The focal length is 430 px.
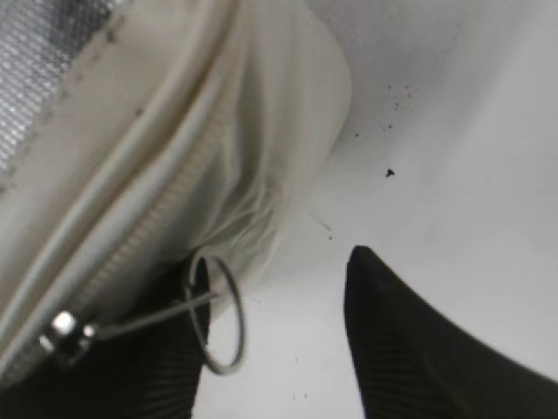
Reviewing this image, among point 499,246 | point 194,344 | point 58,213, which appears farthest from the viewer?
point 499,246

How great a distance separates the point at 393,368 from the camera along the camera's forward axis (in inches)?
2.74

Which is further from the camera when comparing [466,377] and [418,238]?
[418,238]

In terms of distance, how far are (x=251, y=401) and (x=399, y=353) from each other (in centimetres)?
14.9

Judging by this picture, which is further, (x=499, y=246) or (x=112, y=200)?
(x=499, y=246)

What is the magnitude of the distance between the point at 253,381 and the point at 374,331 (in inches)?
5.27

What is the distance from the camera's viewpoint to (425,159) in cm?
17.5

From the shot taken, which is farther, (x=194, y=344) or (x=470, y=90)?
(x=470, y=90)

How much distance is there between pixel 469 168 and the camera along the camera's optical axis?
17.1cm

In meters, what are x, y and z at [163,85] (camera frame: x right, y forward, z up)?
(-0.018, 0.064, 0.016)

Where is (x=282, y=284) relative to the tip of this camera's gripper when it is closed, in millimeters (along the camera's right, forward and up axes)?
(2, 72, -15)

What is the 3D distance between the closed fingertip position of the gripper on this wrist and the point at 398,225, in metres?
0.08

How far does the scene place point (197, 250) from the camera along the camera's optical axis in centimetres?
9.4

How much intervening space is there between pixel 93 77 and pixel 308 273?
0.468 feet

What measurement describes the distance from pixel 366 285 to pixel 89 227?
5.9 cm

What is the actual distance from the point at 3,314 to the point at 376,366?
2.45 inches

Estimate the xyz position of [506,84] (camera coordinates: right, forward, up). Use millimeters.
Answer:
(87, 166, 42)

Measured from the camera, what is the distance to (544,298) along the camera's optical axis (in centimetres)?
16.5

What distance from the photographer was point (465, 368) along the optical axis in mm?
66

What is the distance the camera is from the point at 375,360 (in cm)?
8.1

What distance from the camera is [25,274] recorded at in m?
0.06

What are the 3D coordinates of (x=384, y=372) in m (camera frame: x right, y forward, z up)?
(0.018, 0.075, -0.031)

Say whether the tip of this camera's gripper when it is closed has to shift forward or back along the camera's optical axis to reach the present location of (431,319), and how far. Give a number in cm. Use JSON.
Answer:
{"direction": "back", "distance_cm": 3.8}

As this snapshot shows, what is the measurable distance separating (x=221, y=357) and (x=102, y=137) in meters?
0.17

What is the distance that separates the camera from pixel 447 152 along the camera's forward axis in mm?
173

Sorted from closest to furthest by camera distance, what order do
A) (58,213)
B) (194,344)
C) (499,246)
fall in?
(58,213) → (194,344) → (499,246)

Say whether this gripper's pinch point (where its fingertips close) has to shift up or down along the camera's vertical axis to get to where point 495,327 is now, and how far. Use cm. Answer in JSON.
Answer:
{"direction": "down", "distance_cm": 2.7}
